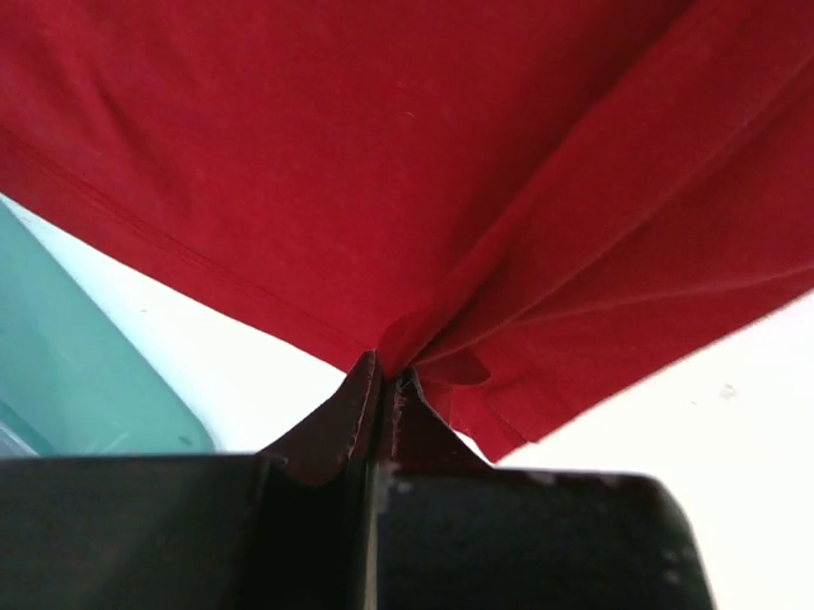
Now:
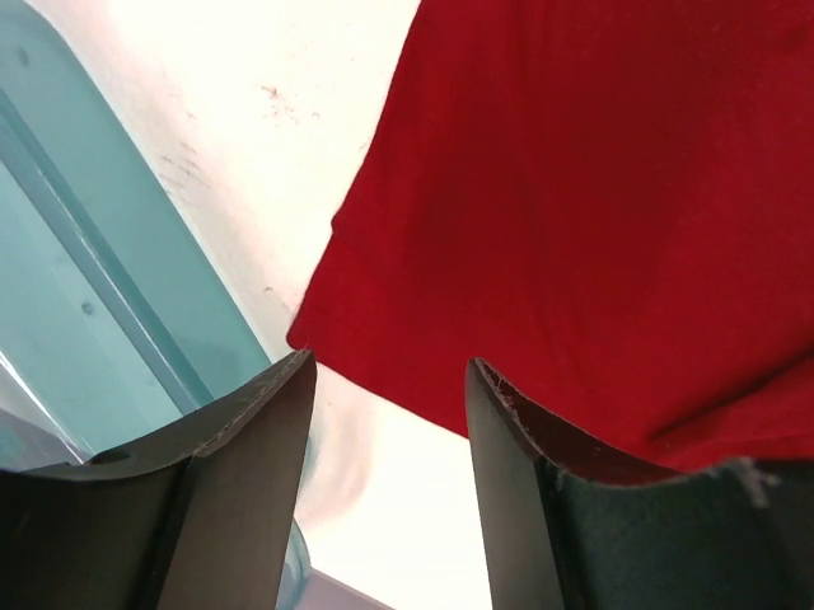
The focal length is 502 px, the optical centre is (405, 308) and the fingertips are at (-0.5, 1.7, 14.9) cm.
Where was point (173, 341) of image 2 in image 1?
[13, 410]
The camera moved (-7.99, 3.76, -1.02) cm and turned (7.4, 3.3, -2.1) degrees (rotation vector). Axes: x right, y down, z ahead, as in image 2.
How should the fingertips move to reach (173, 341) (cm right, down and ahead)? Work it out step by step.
In image 1: (13, 410)
Lens distortion: small
Corrected for the turn = (13, 410) rotated by (-7.4, -3.3, 2.1) degrees = (-56, 470)
Disparity in x = -56 - 173 = -229 px
Pixels from centre = -56 - 405 = -461 px
Depth = (focal length * move right - pixels from centre * move ahead) / disparity = (502 * (-7.99) - (-461) * (-1.02)) / (-229) = (-4010.98 - 470.22) / (-229) = -4481.2 / (-229) = 19.6 cm
Right of the camera = (x - centre x) * depth / focal length = (173 - 405) * 19.6 / 502 = -9.1 cm
Down from the camera = (y - centre y) * depth / focal length = (341 - 308) * 19.6 / 502 = 1.3 cm
From the fingertips = (right, down, depth) - fingertips = (-9.1, 1.3, 19.6) - (-0.5, 1.7, 14.9) = (-8.6, -0.4, 4.7) cm
Would closing now pinch that exact spot? no
